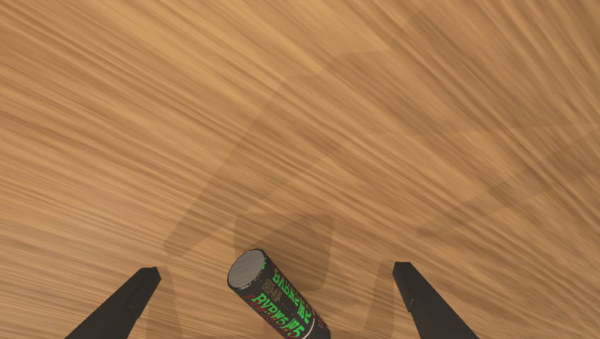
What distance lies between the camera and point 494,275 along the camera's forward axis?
0.402 feet

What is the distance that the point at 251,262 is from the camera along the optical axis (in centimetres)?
9.7

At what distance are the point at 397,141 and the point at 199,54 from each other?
6.8 centimetres

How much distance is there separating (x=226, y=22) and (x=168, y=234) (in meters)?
0.081

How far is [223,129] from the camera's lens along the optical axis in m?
0.078

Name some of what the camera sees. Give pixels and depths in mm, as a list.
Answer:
- battery (274,297): 95 mm

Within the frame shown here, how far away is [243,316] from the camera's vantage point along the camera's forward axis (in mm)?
128

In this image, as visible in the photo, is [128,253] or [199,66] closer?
[199,66]

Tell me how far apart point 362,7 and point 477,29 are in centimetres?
3.4

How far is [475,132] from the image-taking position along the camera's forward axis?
0.273ft

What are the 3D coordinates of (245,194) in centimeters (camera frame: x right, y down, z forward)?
(-2.0, 0.9, 9.0)

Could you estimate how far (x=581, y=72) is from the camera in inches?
2.96

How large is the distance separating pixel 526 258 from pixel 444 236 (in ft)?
0.163

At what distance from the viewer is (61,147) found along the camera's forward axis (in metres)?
0.078

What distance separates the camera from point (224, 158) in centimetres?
8.3

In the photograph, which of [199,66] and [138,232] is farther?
[138,232]

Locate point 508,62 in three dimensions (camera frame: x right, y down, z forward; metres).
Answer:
(0.063, -0.032, 0.072)

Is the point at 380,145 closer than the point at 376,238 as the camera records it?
Yes
